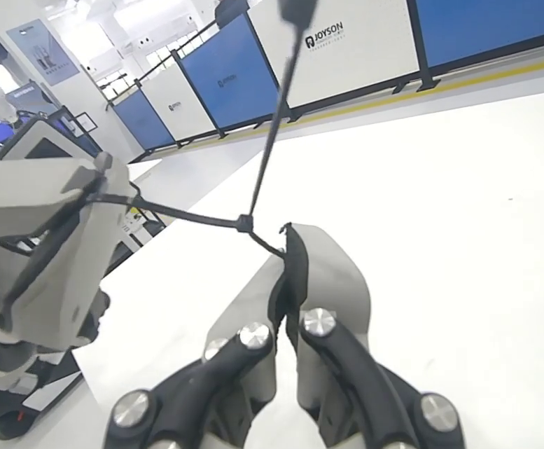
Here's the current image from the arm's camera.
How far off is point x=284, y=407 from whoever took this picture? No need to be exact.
22cm
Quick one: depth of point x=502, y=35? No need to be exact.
183cm
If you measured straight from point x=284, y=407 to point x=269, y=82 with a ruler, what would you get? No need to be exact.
332cm
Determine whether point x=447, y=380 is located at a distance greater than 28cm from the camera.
no
